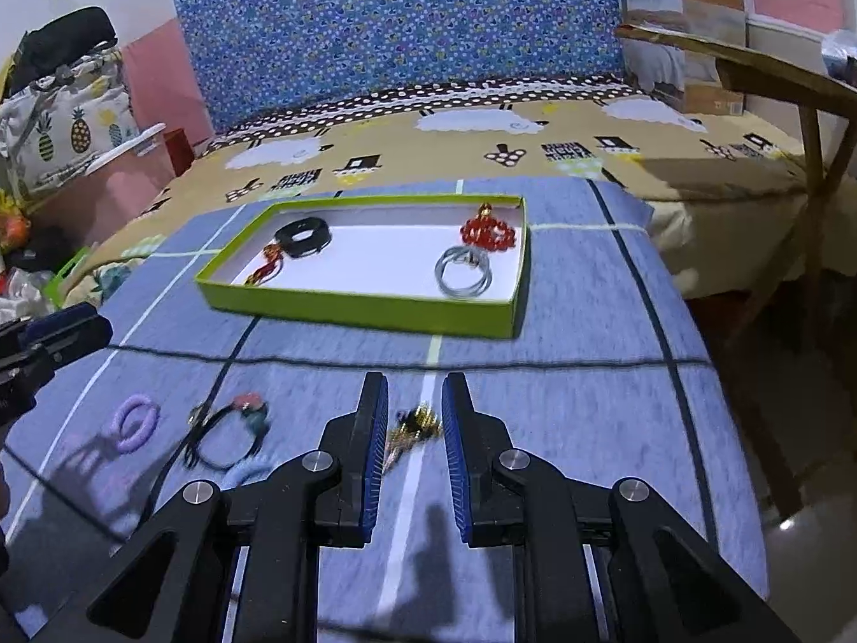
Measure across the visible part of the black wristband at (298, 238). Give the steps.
Actual span ≈ 5.2 cm
Edges: (279, 245), (328, 229)
Apparent span = √((328 − 279)² + (245 − 229)²) = 52 px
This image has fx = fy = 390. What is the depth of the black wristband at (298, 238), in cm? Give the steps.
Depth = focal length × actual span ÷ apparent span = 390 × 5.2 ÷ 52 = 39.0 cm
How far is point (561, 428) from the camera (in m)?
0.194
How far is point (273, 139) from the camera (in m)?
1.129
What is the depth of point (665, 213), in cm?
49.2
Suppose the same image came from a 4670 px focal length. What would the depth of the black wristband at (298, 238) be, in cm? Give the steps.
Depth = focal length × actual span ÷ apparent span = 4670 × 5.2 ÷ 52 = 467.0 cm
